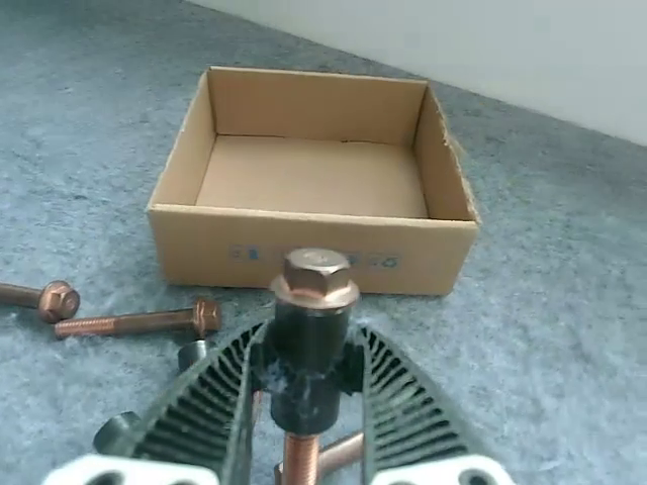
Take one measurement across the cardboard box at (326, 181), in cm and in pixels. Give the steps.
Real size ≈ 15.7 cm
Edge pixels: (161, 173), (466, 189)
Size in the image = √((466 − 161)² + (189 − 173)²) = 305 px
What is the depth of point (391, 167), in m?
0.333
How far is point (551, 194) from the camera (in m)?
0.328
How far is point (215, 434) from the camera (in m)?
0.084
